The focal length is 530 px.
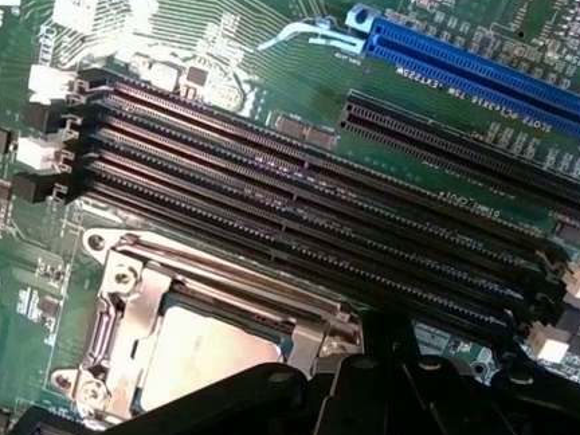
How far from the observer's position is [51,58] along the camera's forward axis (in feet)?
0.503

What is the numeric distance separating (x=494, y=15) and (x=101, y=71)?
107mm

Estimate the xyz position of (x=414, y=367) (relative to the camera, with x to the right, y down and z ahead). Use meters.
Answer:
(0.027, 0.032, 0.113)

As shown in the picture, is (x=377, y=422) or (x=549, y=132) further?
(x=549, y=132)

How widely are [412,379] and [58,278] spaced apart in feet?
0.403

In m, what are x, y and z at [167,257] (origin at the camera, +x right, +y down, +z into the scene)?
(-0.037, 0.012, 0.164)

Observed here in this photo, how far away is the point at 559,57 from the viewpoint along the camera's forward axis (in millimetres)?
128

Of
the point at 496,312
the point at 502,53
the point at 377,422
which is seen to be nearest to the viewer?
the point at 377,422

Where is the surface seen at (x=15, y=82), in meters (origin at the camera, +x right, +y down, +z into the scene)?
(-0.079, -0.039, 0.158)

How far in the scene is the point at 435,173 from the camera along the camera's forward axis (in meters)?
0.145

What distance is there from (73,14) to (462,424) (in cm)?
14.0

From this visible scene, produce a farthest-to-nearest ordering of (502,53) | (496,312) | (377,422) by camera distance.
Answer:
(496,312)
(502,53)
(377,422)

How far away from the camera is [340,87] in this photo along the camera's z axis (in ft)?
0.463

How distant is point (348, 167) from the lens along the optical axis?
0.478 feet

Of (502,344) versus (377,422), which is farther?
(502,344)

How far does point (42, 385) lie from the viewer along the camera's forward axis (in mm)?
197

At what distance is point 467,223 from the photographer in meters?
0.146

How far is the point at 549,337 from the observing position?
137mm

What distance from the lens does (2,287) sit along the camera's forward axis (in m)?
0.185

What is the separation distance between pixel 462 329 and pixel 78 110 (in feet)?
0.411

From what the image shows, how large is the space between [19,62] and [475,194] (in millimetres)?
135

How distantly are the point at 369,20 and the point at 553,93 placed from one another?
0.048 meters

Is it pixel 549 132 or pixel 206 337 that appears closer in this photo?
pixel 549 132
